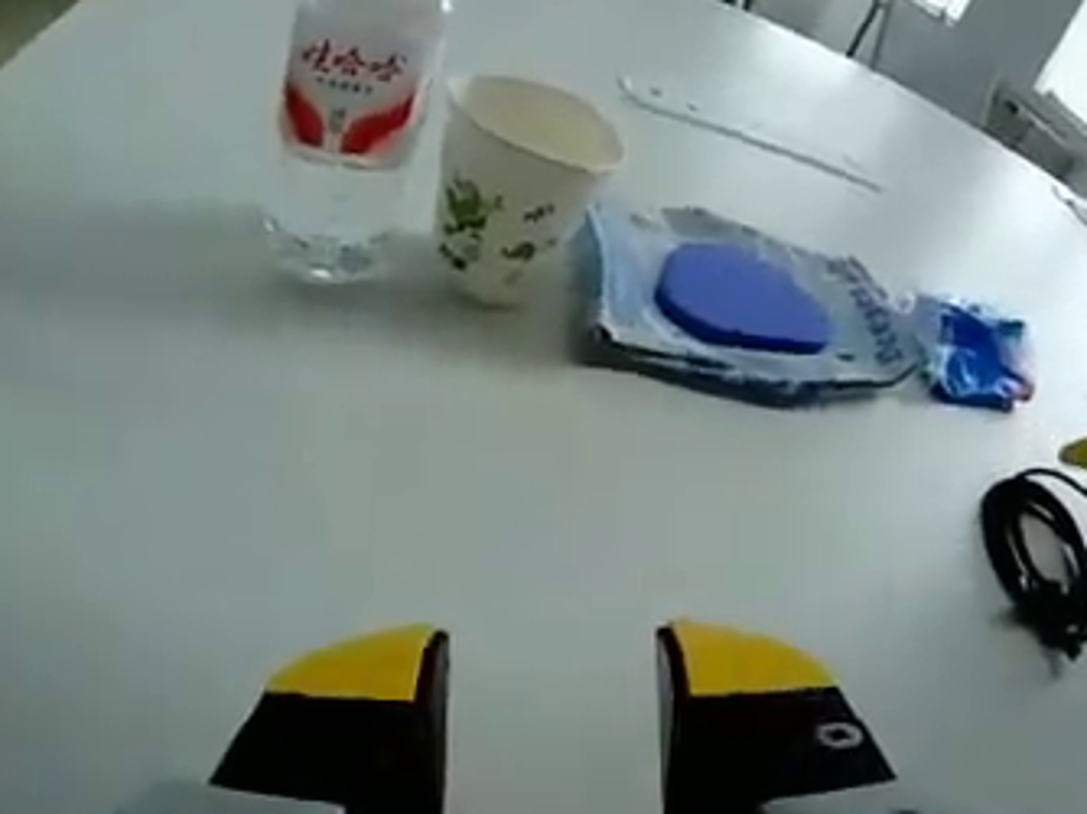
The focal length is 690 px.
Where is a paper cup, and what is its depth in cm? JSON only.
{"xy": [522, 187], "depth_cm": 24.7}
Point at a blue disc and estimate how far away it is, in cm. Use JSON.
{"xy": [740, 301], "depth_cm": 34.2}
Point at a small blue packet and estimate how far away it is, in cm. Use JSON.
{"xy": [974, 350], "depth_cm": 42.4}
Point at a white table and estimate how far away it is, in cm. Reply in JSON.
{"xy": [79, 434], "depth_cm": 18.1}
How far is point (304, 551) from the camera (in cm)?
18.7
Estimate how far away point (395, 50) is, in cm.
20.3
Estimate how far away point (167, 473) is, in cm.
18.6
